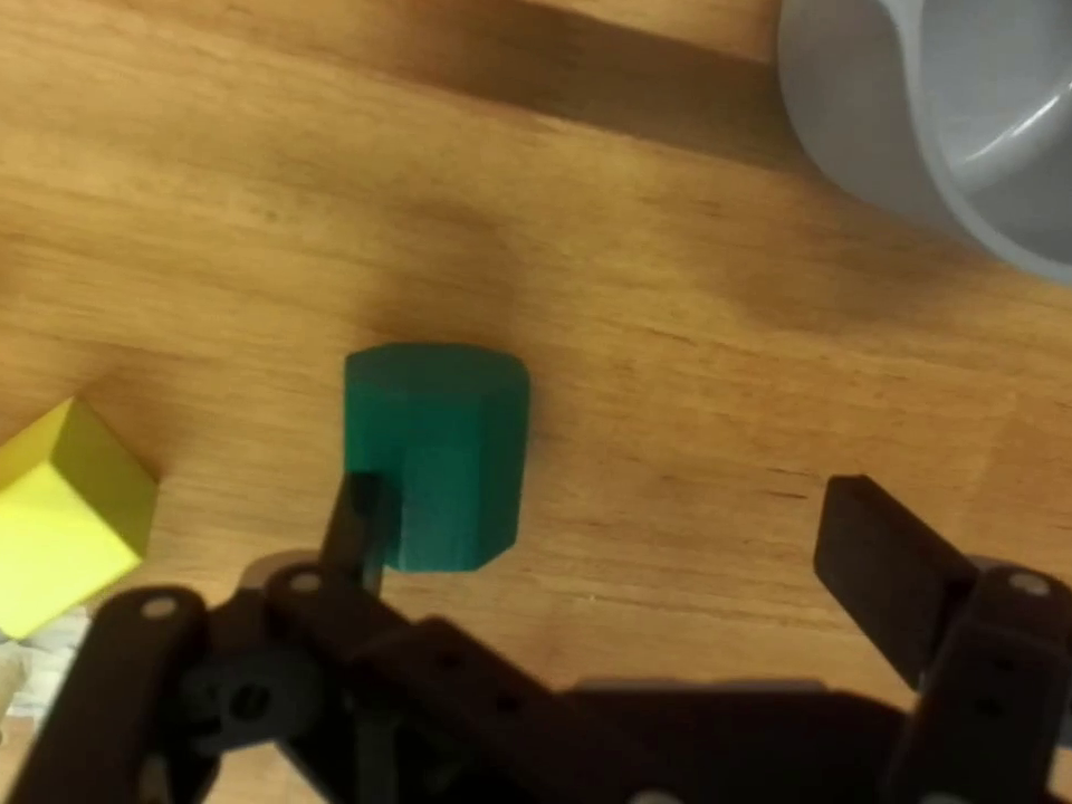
Query: To pick up the green block located at column 449, row 436, how wide is it across? A rough figure will do.
Result: 4 cm
Query: Between the green block located at column 449, row 436 and the grey measuring cup located at column 855, row 124, how far is it? A rough figure will do.
Result: 9 cm
Query: Estimate the distance from the camera to the grey measuring cup. A rough figure will do.
Result: 14 cm
Query: What's the range from the camera to the yellow block located at column 37, row 518? A rough figure will do.
Result: 16 cm
